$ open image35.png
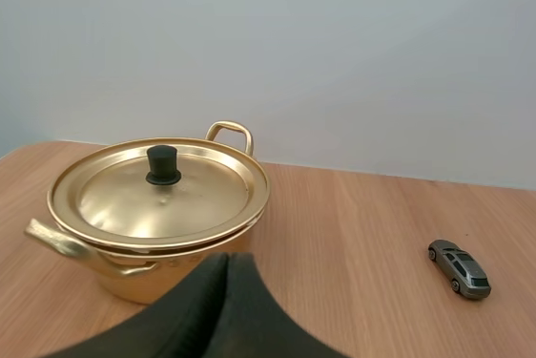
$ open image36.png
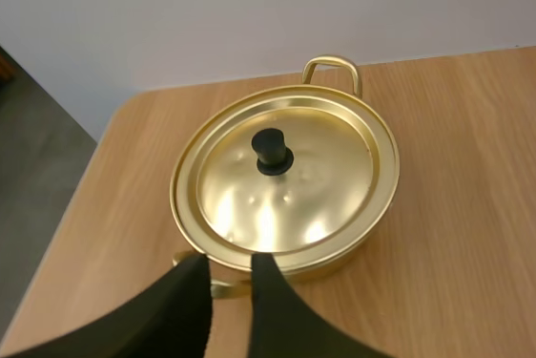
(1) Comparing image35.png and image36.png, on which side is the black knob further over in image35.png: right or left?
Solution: left
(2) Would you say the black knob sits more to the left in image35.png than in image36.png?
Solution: yes
